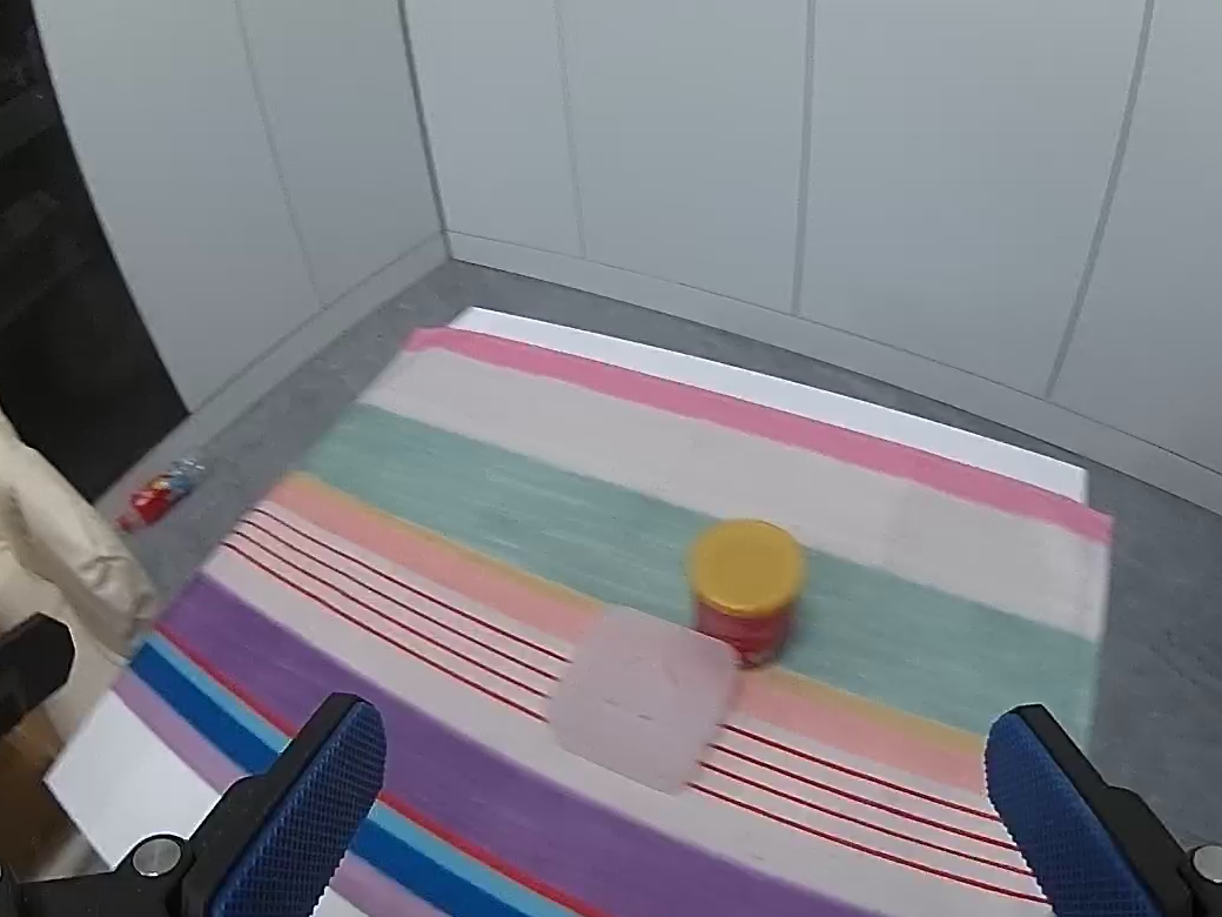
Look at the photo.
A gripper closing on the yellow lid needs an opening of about 0.056m.
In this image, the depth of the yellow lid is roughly 0.353m.
